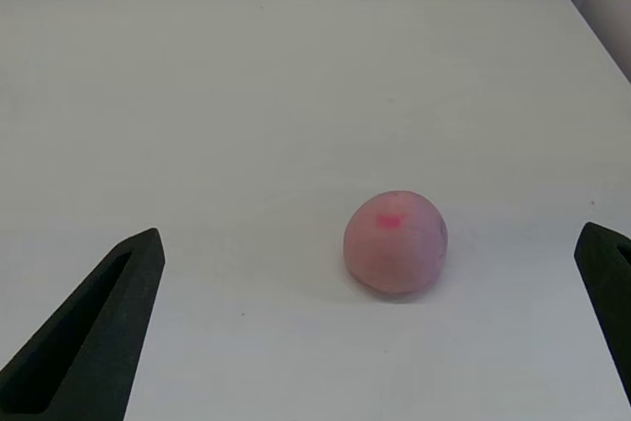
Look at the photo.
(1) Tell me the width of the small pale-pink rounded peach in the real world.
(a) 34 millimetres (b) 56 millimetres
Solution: b
